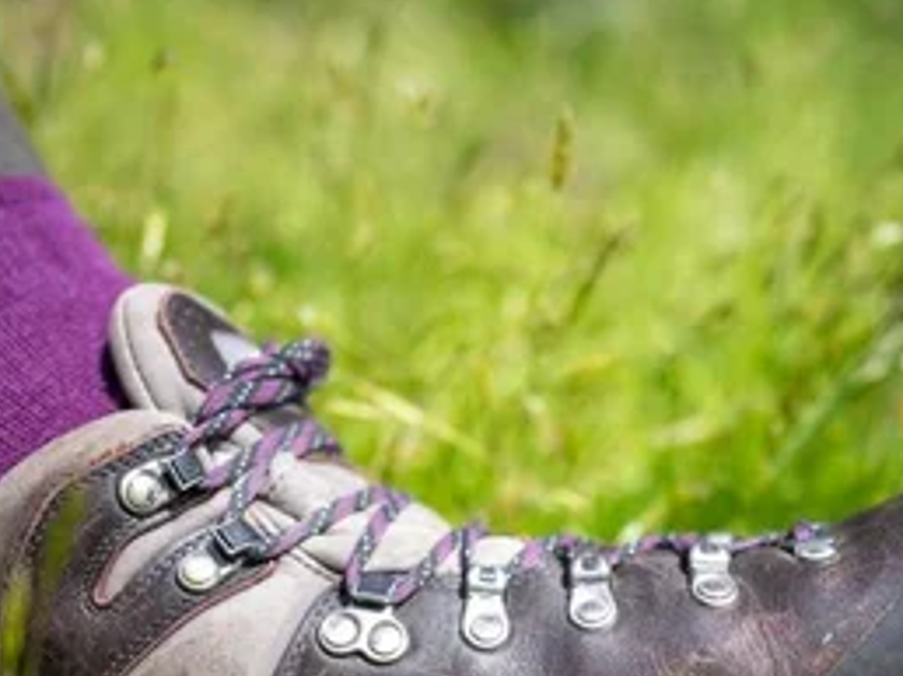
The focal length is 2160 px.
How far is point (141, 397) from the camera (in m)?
0.567
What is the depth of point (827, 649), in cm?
55.3
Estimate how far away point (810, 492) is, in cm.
76.0
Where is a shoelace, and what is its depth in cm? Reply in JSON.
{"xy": [376, 502], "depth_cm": 57.8}
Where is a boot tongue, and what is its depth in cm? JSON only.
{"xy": [180, 383], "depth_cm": 56.8}
